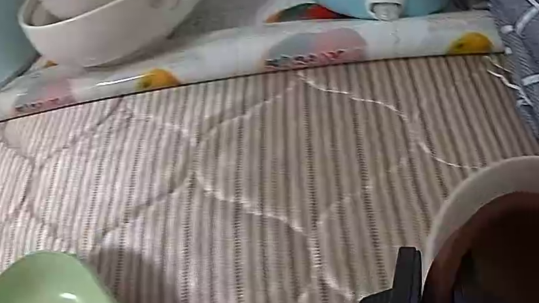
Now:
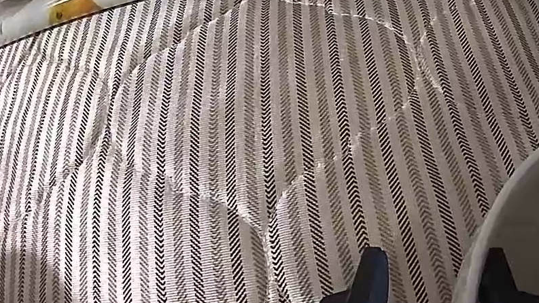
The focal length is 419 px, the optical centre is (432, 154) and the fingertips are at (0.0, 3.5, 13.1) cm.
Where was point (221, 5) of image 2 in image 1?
[274, 89]
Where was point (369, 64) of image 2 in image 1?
[379, 134]
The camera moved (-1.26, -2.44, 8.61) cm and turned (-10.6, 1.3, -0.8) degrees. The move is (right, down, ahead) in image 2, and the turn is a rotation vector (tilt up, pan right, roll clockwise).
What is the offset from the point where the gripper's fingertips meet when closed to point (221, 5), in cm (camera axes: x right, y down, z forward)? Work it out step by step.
Same point in image 1: (274, 89)
Lens distortion: too large to triangulate
Estimated depth: about 18.5 cm
Right of the camera: about -10.8 cm
Down from the camera: about -7.7 cm
From the fingertips = (right, down, depth) - fingertips = (-10.8, -7.7, 18.5) - (0.0, 3.5, 13.1) = (-10.8, -11.2, 5.4) cm
Between the fingers? no
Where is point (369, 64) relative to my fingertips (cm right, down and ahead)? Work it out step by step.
Same point in image 1: (379, 134)
Lens distortion: too large to triangulate
Estimated depth: about 18.2 cm
Right of the camera = (x - centre x) * depth / focal length = (369 - 432) * 18.2 / 419 = -2.7 cm
Down from the camera = (y - centre y) * depth / focal length = (64 - 154) * 18.2 / 419 = -3.9 cm
From the fingertips = (right, down, depth) - fingertips = (-2.7, -3.9, 18.2) - (0.0, 3.5, 13.1) = (-2.7, -7.4, 5.1) cm
Between the fingers? no
